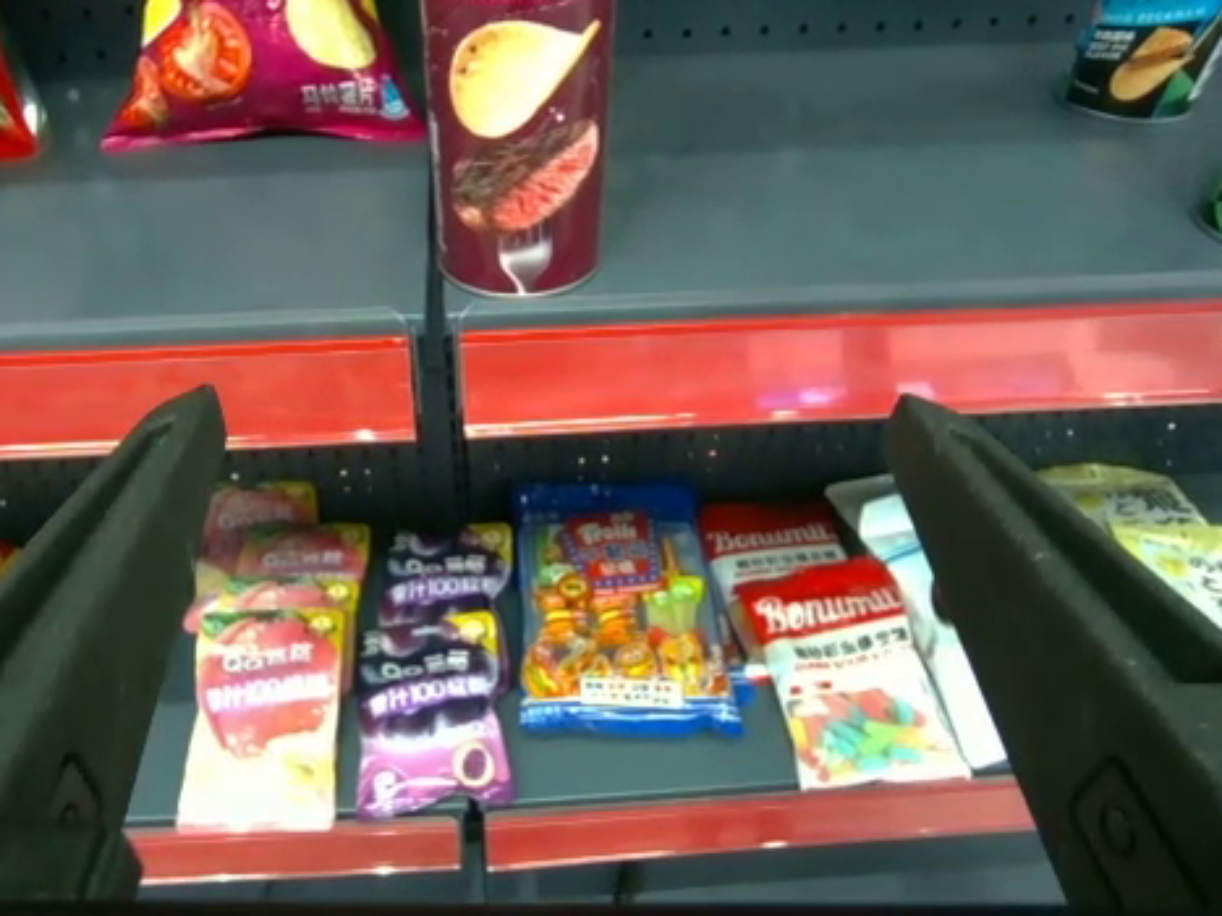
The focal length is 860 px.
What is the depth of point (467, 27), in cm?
27.2
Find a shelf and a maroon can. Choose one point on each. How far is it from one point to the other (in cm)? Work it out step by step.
Shelf: at (184, 263), depth: about 35.3 cm
Maroon can: at (519, 132), depth: about 28.8 cm
Difference across the image: about 14.0 cm
Depth difference = 35.3 - 28.8 = 6.5 cm
Distance = sqrt(difference across the image^2 + depth difference^2) = sqrt(14.0^2 + 6.5^2) = 15.4 cm
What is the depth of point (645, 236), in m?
0.363
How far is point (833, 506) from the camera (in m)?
0.765
